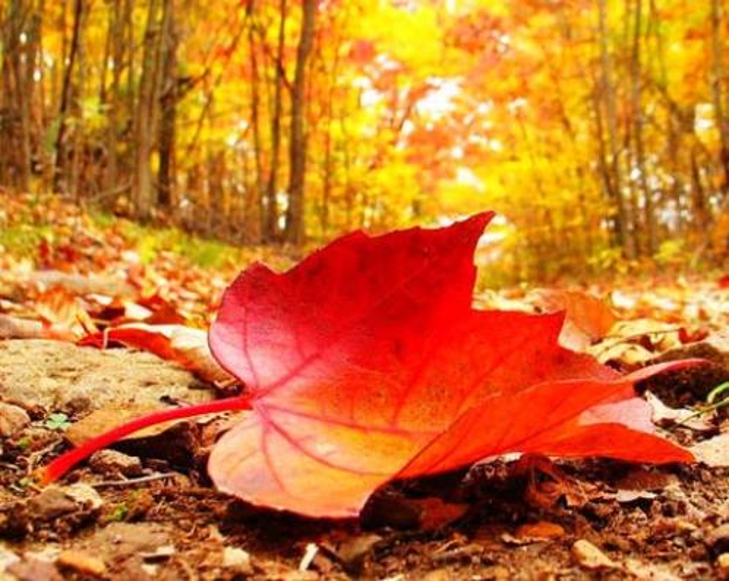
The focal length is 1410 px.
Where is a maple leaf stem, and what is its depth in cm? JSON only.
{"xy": [133, 428], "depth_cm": 24.6}
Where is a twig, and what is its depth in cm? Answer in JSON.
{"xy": [133, 480], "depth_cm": 27.2}
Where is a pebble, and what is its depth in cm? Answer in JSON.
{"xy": [114, 463], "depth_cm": 28.0}
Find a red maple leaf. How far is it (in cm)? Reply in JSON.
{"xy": [394, 376], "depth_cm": 25.8}
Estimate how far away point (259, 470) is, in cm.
23.6
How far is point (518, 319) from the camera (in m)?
0.258
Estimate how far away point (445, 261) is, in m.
0.253
